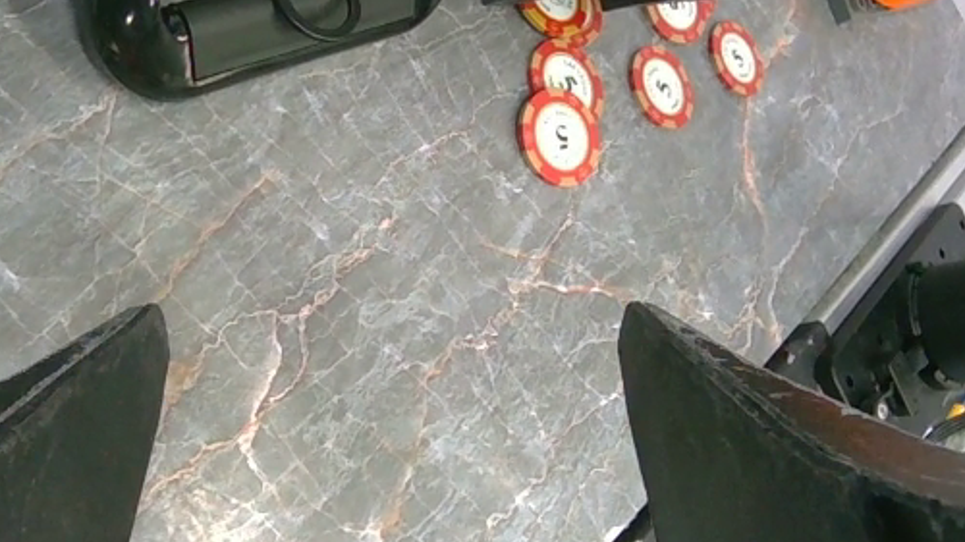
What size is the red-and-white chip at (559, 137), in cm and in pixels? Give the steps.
Physical span ~ 3.9 cm
Edges: (559, 91), (559, 186)
Apparent span = 186 - 91 = 95 px
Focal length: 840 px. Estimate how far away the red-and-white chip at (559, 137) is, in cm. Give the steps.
Depth = focal length * physical span / apparent span = 840 * 3.9 / 95 = 34.5 cm
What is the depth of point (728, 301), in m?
0.371
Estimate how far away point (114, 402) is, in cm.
12.1
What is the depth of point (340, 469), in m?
0.251
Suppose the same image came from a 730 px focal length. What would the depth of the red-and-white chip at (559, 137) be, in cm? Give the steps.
Depth = focal length * physical span / apparent span = 730 * 3.9 / 95 = 30.0 cm
